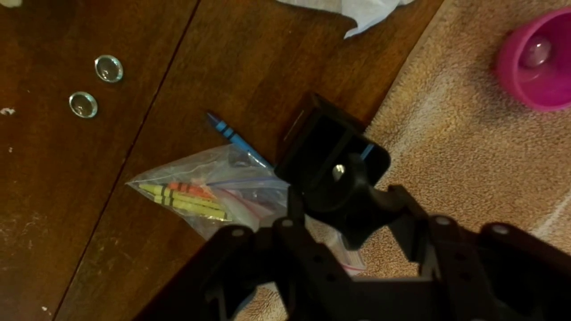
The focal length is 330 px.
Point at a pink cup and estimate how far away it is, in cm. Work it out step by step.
Pixel: (507, 66)
Opposite edges: (532, 19), (532, 109)
Size in the image = 109 − 19 = 90 px
Physical size ≈ 5.2 cm
Depth = focal length × physical size ÷ size in the image = 330 × 5.2 ÷ 90 = 19.1 cm
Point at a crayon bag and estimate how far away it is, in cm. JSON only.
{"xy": [245, 202], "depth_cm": 25.8}
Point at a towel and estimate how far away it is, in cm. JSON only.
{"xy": [468, 169], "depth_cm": 25.4}
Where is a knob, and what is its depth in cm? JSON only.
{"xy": [356, 213], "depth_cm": 15.4}
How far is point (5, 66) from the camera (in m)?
0.231
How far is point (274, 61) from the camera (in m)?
0.230
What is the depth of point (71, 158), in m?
0.257
